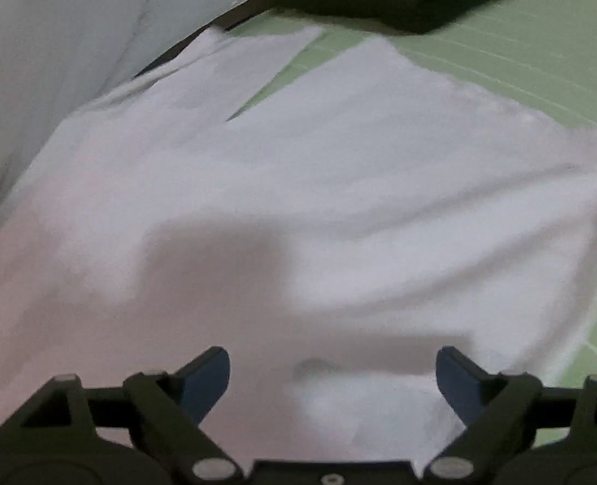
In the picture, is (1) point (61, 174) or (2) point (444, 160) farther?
(1) point (61, 174)

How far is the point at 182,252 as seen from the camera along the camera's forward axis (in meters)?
0.270

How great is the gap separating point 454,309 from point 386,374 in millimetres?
45

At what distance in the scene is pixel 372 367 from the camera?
0.178 metres

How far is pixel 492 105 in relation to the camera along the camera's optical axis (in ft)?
0.848

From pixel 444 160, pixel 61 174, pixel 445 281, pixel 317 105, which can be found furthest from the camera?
pixel 61 174

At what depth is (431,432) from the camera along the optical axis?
0.500 ft

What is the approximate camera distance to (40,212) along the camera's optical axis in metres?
0.405

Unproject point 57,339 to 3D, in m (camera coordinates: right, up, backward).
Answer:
(-0.192, -0.074, -0.272)

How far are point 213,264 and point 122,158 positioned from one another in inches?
8.03

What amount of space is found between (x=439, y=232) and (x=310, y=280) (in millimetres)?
75

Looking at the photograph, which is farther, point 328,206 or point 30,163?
point 30,163

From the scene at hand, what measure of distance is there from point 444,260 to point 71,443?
0.182 m

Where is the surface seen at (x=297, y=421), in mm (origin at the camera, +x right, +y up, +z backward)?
(-1, -83, -176)

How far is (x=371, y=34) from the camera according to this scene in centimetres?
40.4

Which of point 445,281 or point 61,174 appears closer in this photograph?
point 445,281

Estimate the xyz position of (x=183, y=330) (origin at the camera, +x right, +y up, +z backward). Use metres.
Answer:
(-0.070, -0.053, -0.235)

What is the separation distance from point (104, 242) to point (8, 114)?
323 mm

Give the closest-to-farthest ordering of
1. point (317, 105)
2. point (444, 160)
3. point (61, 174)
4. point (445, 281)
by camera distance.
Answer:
point (445, 281) < point (444, 160) < point (317, 105) < point (61, 174)

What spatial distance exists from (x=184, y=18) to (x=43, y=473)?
1.922ft

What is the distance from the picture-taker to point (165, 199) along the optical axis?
30.7 centimetres

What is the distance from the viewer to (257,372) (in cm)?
19.7

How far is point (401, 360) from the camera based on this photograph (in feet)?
0.573
